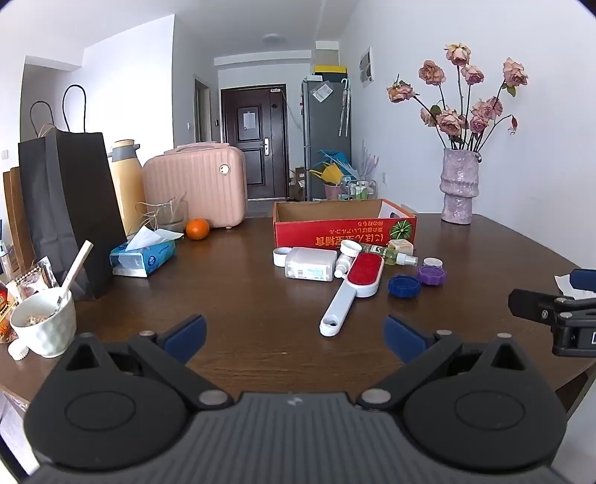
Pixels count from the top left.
The point at (262, 38) nearer to the lens than the point at (345, 341)?
No.

Is the point at (335, 343) or is the point at (170, 256) the farther one from the camera?
point at (170, 256)

At what distance from the camera does the point at (256, 233) appear, in cm? Number only.
74.1

How far does the point at (116, 157) lie from the point of view of this shot, in cm? Number only.
70.2

Please estimate how far the point at (262, 38) lies from the point at (296, 22). Answer in cm. Number only.
75.6

Estimate, in the real 3D scene, the distance from the point at (170, 256) to the point at (335, 343). Answer in cm. Number only.
43.9

Give me the range from the camera to the point at (296, 22). Answer in cm. Number only.
270.9

